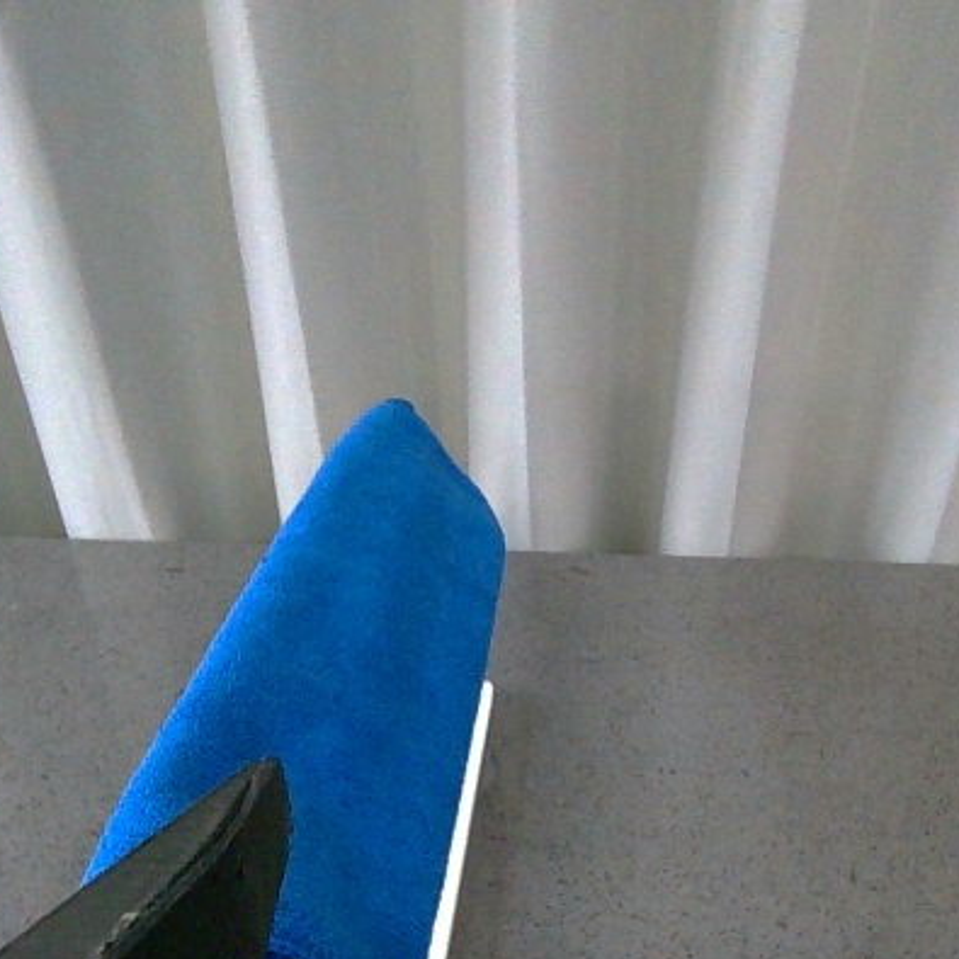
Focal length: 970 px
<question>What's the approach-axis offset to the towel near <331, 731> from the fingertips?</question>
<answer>About 6.7 inches along the axis.</answer>
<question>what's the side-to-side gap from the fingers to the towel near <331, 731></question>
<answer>About 3.5 inches left.</answer>
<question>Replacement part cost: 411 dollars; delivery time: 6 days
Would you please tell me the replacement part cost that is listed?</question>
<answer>411 dollars</answer>
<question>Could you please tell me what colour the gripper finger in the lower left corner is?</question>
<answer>The gripper finger is black or very dark grey.</answer>
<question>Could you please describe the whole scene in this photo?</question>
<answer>A soft-looking blue cloth rises to a point above a speckled grey surface, with a thin white edge showing along its right side. A dark gripper finger reaches in from the lower left corner. Behind the surface is a pale, ridged backdrop with vertical light and dark bands.</answer>
